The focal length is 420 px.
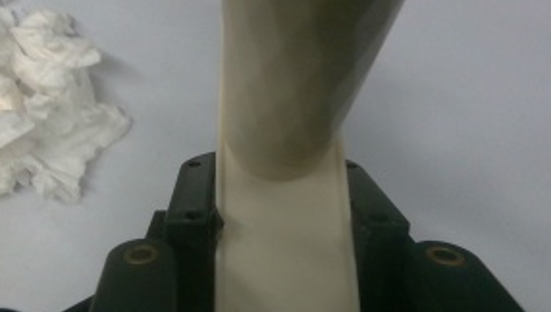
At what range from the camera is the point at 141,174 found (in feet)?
0.589

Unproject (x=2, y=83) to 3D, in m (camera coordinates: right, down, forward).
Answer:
(-0.130, -0.035, 0.187)

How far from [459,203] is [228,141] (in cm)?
13.2

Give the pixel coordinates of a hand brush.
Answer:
(301,81)

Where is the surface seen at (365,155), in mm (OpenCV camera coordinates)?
(39, 0, 191)

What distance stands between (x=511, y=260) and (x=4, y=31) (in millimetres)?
250

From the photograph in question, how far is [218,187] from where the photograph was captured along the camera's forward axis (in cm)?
8.8

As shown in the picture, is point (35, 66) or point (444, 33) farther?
point (444, 33)

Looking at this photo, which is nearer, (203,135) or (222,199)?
(222,199)

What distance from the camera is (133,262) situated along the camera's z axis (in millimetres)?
69

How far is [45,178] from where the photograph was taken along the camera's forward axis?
17.5cm

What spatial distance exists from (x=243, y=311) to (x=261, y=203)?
2.1 cm

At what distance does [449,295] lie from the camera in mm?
65

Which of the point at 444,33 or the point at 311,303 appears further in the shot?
the point at 444,33

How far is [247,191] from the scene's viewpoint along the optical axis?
87 millimetres

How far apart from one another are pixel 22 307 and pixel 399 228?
0.150m

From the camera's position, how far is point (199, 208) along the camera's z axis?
3.18 inches

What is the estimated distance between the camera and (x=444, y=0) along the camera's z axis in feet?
0.760
